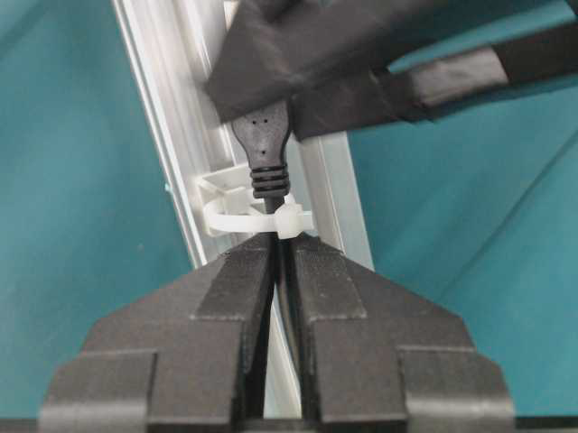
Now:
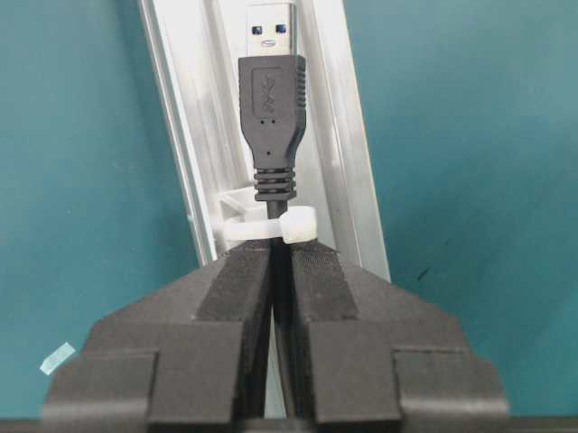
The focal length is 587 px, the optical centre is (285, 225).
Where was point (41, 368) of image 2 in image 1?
out of view
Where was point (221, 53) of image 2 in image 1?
out of view
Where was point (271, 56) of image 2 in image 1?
out of view
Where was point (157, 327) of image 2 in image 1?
on the gripper
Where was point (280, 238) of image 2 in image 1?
moved
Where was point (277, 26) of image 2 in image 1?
out of view
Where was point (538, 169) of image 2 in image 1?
out of view
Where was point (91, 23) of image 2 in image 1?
out of view
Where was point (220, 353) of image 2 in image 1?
on the gripper
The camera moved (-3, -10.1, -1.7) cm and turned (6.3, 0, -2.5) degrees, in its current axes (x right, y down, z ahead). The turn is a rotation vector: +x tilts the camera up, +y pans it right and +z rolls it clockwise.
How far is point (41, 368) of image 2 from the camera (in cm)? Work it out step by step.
Same point in image 1: out of view, so can't triangulate
Depth by eye ≈ 19.0 cm
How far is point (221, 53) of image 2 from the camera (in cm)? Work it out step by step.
Same point in image 1: out of view, so can't triangulate
Depth by eye ≈ 18.0 cm
